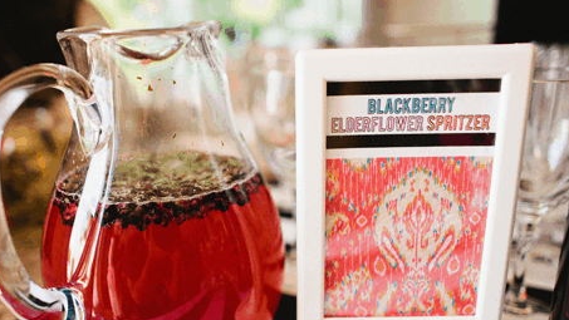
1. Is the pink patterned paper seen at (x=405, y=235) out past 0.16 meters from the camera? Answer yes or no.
Yes
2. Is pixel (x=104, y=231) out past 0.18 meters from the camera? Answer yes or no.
Yes
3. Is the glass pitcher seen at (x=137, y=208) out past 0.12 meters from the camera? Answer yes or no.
Yes
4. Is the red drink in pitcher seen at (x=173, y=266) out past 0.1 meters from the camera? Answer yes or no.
Yes
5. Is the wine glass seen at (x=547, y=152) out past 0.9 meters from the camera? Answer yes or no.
No
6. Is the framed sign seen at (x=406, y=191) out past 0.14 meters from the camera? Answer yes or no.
Yes
